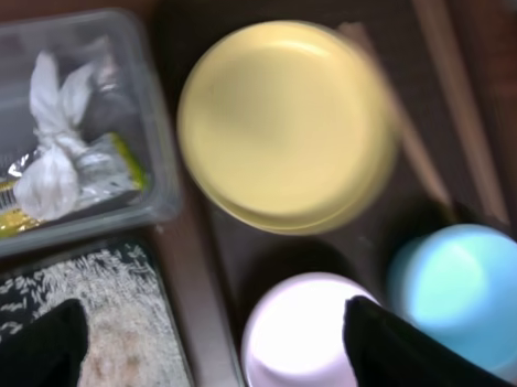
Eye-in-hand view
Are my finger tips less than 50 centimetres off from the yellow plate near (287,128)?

yes

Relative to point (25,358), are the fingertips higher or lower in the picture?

higher

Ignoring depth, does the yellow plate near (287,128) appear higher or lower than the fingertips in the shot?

higher

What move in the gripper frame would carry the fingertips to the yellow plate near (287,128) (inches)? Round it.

right by 3 inches, down by 1 inch and forward by 10 inches

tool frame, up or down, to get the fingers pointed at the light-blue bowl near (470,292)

down

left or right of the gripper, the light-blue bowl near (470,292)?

right

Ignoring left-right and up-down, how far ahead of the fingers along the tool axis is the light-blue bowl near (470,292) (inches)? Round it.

about 7 inches

